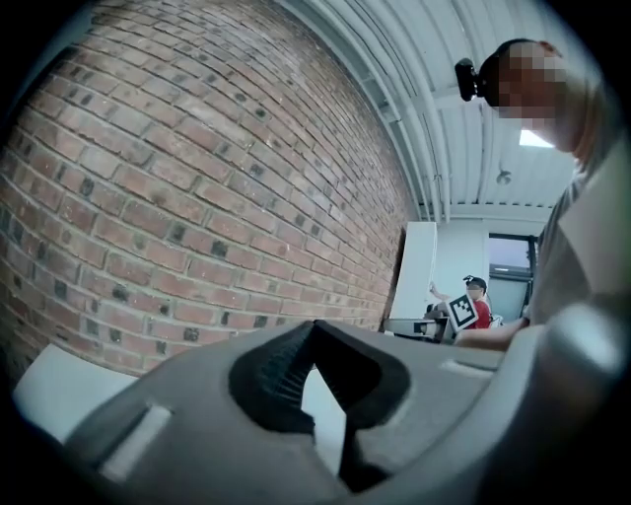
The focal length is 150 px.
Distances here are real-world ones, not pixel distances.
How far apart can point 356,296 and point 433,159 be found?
6.458ft

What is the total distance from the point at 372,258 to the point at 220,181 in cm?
87.7

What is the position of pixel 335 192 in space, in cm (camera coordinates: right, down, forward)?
(8.6, -25.0, 61.3)

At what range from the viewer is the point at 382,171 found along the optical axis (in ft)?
3.123

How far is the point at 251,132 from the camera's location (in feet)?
1.127

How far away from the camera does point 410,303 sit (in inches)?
41.79

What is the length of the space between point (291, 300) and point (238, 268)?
0.221 metres

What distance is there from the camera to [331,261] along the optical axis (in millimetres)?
636

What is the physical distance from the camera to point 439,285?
1.804 m

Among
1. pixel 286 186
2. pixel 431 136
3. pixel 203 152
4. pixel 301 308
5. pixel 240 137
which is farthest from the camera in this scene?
pixel 431 136

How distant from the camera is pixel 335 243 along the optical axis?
0.642m

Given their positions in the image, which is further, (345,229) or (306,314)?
(345,229)

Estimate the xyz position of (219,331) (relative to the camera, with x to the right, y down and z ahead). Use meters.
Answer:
(-0.264, 0.223, 0.338)

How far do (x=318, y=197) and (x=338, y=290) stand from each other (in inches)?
16.93

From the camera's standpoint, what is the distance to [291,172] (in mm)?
454

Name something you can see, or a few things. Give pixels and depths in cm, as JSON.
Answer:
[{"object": "desk", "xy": [419, 324], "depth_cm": 22.7}]

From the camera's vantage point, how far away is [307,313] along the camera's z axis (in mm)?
562

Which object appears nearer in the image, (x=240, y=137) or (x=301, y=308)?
(x=240, y=137)
